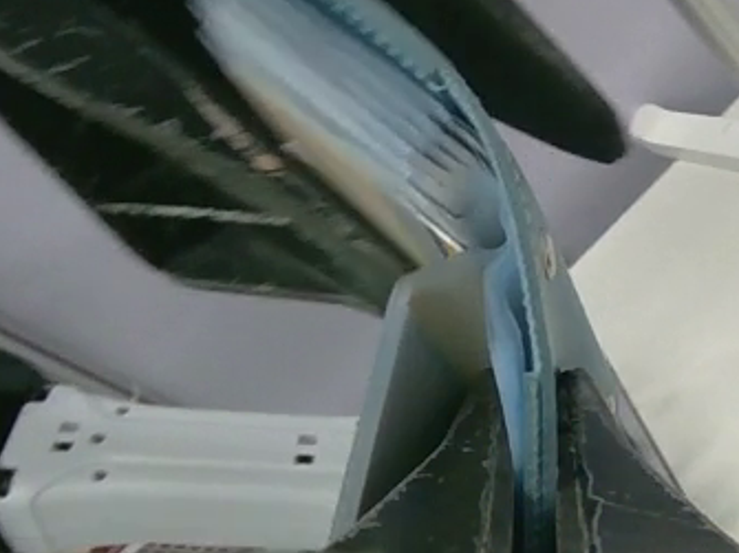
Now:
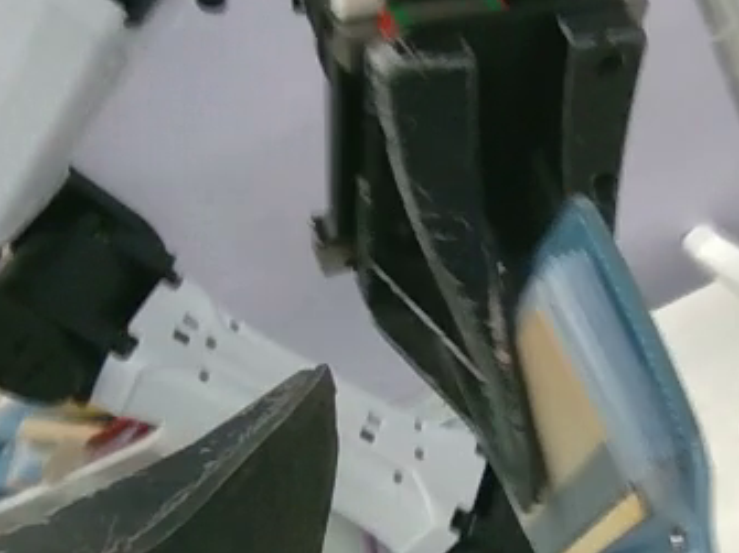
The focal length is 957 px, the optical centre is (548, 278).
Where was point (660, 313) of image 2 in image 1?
[631, 214]
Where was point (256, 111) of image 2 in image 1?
hidden
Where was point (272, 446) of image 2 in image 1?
on the gripper
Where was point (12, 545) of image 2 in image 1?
on the gripper
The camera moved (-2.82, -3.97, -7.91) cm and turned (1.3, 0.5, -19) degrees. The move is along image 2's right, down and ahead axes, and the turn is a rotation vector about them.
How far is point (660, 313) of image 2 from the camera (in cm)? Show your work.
Match in image 1: (631, 214)
Lens distortion: small
Corrected for the turn = (631, 214) rotated by (-1.3, -0.5, 19) degrees = (635, 264)
Disparity in y = 264 − 313 = -49 px
Pixels from centre = 264 − 278 = -14 px
Depth = (focal length × move down − pixels from centre × move ahead) / disparity = (957 × (-3.97) − (-14) × (-7.91)) / (-49) = (-3799.29 − 110.74) / (-49) = -3910.03 / (-49) = 79.8 cm
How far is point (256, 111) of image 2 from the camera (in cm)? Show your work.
Match in image 1: hidden, so can't triangulate
Estimated depth ≈ 71.6 cm
